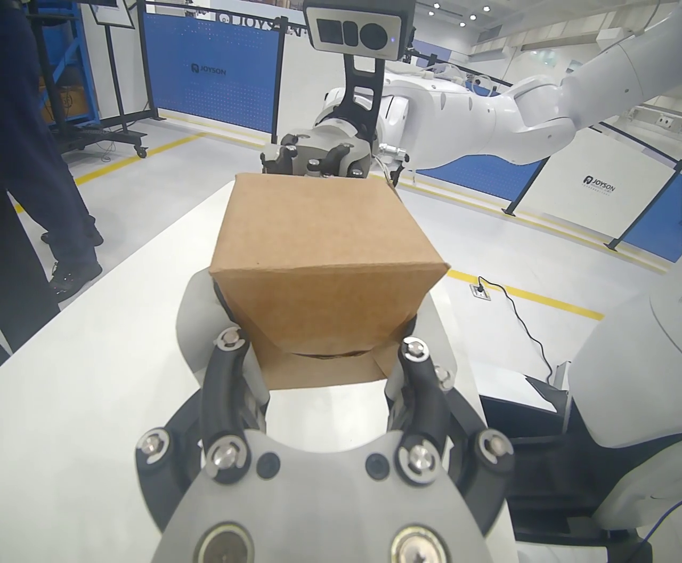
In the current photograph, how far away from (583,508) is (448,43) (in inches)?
238.94

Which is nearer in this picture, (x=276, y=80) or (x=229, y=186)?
(x=229, y=186)

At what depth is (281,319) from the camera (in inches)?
3.73

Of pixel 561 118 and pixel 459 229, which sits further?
pixel 459 229

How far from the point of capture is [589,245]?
9.043ft

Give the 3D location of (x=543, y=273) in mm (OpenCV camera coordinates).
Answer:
(1817, -105, 2048)

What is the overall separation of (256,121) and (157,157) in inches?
46.79

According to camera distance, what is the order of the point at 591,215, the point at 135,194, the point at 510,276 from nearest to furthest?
1. the point at 135,194
2. the point at 510,276
3. the point at 591,215

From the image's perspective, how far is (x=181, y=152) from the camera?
236.1cm

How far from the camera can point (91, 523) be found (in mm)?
182

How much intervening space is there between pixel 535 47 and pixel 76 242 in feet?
19.371

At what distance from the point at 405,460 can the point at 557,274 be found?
2814 mm

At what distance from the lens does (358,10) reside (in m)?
0.141

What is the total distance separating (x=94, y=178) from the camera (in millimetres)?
1756

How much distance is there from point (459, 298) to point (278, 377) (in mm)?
1715

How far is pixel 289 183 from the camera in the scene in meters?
0.116

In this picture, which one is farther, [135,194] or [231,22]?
[231,22]

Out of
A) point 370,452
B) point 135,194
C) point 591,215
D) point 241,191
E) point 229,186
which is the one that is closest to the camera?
point 370,452

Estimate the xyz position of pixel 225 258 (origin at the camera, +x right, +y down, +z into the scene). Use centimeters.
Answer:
(-3.2, -0.9, 8.0)

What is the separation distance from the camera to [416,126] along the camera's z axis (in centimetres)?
30.6

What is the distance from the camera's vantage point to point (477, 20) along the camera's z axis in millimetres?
3864

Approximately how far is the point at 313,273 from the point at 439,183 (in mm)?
3488

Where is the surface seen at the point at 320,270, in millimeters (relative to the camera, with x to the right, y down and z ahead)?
(-2, -5, 80)
